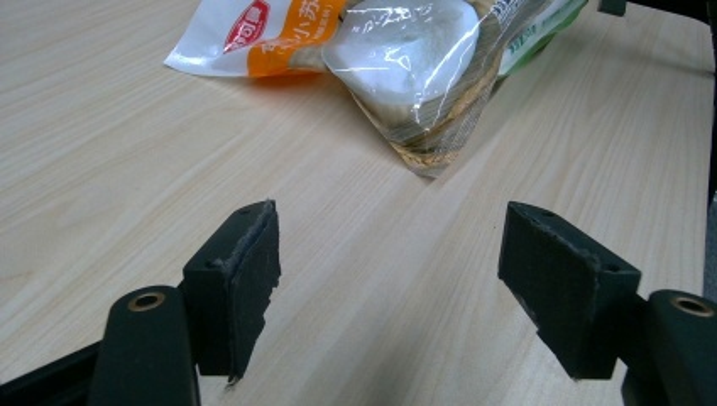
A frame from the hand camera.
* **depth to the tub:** not found
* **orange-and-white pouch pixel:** (372, 43)
